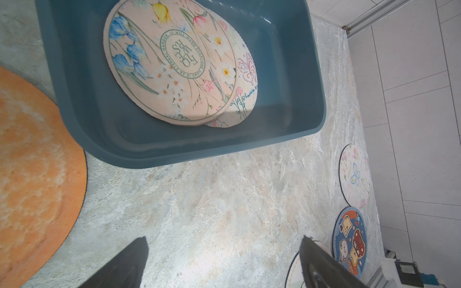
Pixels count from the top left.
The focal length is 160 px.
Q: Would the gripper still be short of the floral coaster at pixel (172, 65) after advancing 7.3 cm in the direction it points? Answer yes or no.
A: Yes
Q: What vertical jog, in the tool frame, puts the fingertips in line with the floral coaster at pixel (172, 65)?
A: 8.4 cm up
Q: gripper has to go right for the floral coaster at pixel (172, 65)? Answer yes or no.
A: No
